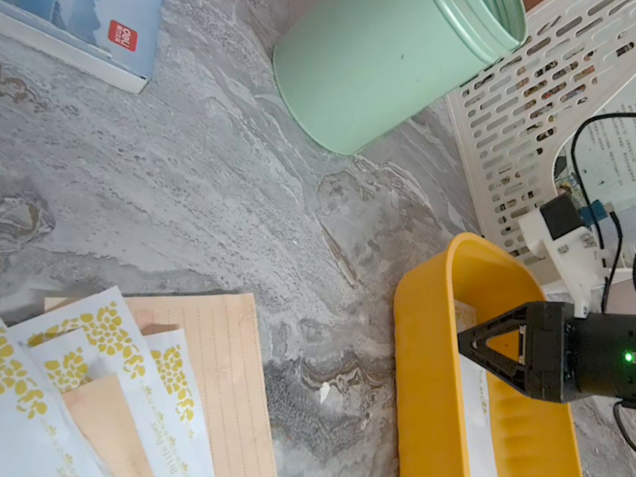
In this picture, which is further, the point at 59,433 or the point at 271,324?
the point at 271,324

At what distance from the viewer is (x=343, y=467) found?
29.3cm

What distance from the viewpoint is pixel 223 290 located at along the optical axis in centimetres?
28.3

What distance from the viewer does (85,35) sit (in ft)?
0.85

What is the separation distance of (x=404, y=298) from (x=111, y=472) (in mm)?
207

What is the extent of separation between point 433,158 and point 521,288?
0.505 feet

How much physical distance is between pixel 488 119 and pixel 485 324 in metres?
0.24

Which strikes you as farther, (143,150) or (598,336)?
(598,336)

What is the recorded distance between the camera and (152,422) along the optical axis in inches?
9.09

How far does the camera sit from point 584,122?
1.436ft

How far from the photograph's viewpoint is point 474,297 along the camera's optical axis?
41.0 cm

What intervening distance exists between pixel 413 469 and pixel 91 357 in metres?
0.19

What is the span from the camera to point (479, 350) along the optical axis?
0.37 meters

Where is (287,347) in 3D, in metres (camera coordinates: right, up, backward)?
(-0.016, -0.062, -0.297)

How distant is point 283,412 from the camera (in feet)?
0.92

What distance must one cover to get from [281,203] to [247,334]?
9.0cm

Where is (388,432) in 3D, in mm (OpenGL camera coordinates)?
(49, -124, -325)

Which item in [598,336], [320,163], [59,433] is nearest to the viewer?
[59,433]

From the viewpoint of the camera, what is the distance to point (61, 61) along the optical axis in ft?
0.87

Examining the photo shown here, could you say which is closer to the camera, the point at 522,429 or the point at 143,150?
the point at 143,150

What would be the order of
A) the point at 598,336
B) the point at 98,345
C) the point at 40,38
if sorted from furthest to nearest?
1. the point at 598,336
2. the point at 40,38
3. the point at 98,345

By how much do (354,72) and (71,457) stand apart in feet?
0.82

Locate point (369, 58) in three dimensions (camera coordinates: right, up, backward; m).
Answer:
(0.035, 0.109, -0.315)
